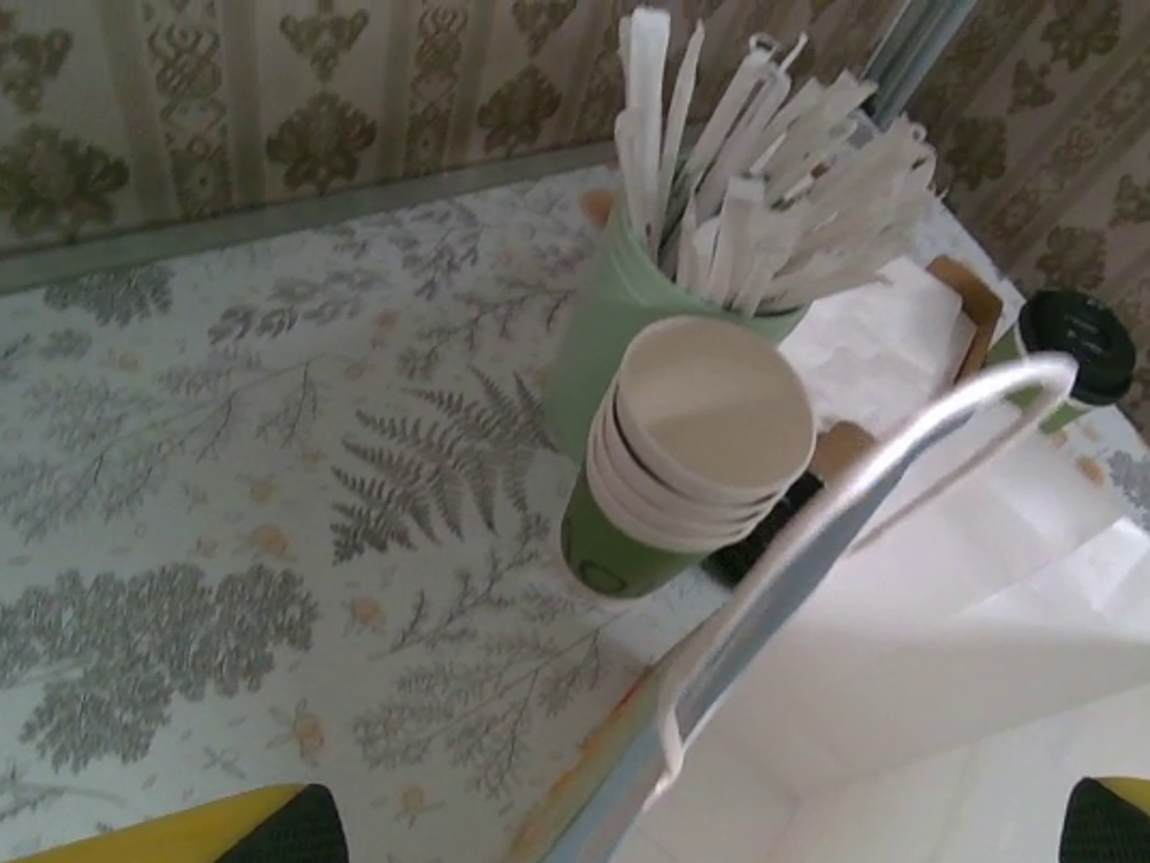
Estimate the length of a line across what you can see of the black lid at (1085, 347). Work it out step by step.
Physical size ≈ 8.6 cm
Opposite edges: (1033, 296), (1127, 389)
Size in the image = √((1127 − 1033)² + (389 − 296)²) = 132 px
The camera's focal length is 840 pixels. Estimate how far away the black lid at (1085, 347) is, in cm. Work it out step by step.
Depth = focal length × physical size / size in the image = 840 × 8.6 / 132 = 54.7 cm
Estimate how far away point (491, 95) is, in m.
0.552
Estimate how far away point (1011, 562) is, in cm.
27.2
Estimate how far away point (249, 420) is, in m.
0.430
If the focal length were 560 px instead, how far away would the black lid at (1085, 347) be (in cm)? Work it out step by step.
Depth = focal length × physical size / size in the image = 560 × 8.6 / 132 = 36.5 cm
